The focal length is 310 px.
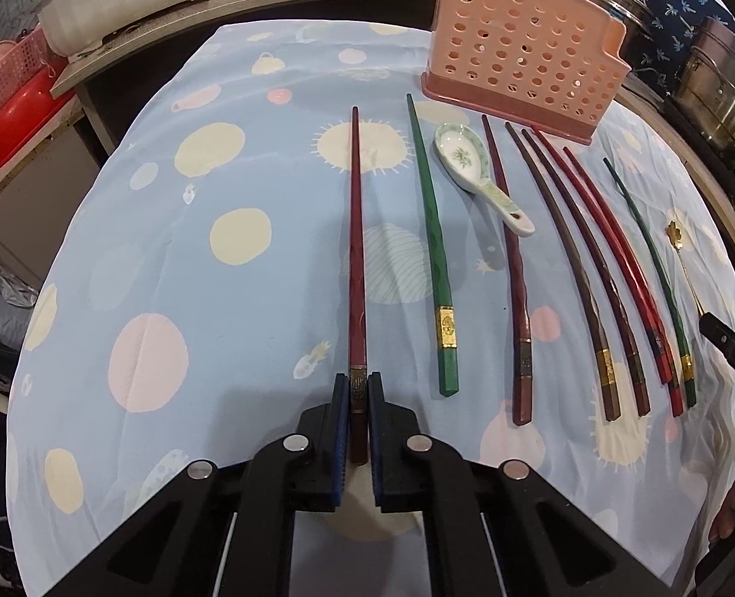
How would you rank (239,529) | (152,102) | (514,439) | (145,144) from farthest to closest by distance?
(152,102), (145,144), (514,439), (239,529)

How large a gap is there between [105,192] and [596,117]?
1.428 feet

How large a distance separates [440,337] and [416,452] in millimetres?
73

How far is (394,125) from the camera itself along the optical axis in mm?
207

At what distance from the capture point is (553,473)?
0.111 m

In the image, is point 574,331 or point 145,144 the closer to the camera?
point 574,331

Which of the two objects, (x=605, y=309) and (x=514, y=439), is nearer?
(x=514, y=439)

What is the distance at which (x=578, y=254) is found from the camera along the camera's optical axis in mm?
166

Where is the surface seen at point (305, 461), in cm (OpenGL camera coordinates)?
(-1.5, -4.1, -7.1)

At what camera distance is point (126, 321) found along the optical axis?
125 mm

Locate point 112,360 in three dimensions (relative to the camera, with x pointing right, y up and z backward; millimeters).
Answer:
(-125, -30, -115)

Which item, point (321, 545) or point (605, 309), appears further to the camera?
point (605, 309)

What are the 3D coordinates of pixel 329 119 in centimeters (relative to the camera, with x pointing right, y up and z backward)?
(-2.7, 13.2, -20.4)

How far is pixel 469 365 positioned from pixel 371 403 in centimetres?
5.6

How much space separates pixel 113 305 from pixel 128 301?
0.011m

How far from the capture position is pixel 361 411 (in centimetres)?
11.4

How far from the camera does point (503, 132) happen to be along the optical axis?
0.219 metres

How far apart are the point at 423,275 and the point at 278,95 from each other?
0.195m

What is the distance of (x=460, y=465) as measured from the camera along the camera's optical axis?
2.51 inches

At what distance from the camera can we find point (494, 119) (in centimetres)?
22.8

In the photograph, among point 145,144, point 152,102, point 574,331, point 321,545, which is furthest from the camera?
point 152,102

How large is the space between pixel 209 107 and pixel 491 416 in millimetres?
292

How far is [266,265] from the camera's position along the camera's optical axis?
14.8 centimetres
